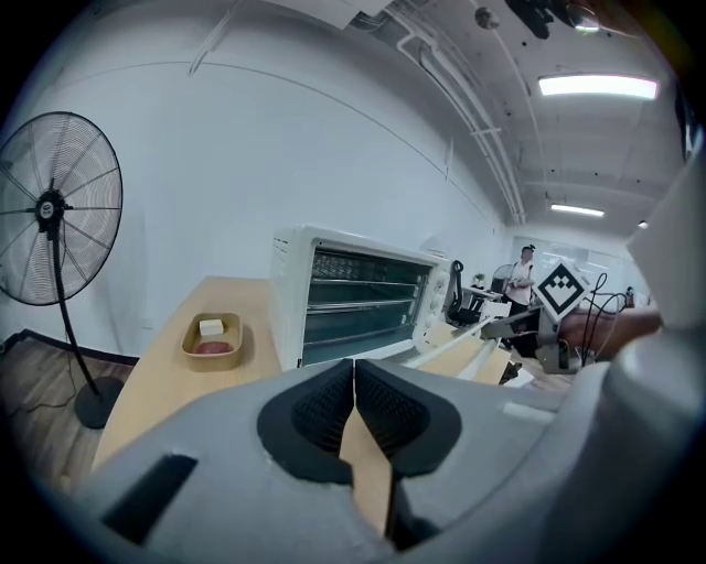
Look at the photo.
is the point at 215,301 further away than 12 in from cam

yes

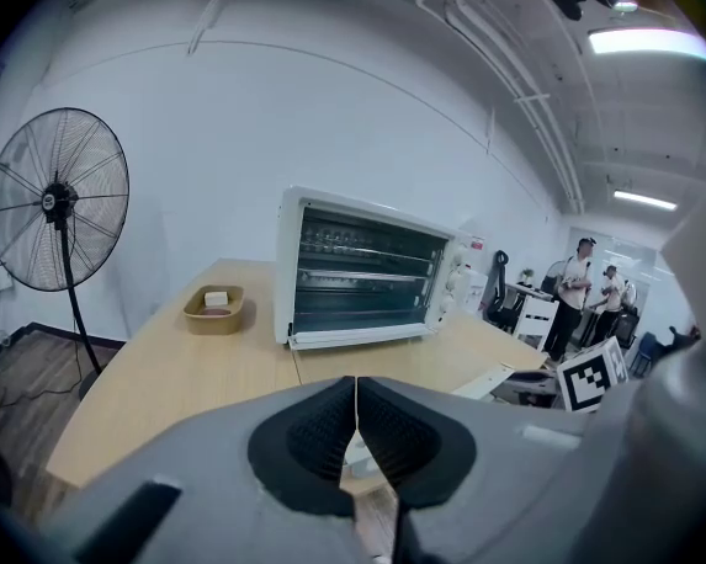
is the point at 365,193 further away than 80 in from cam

no

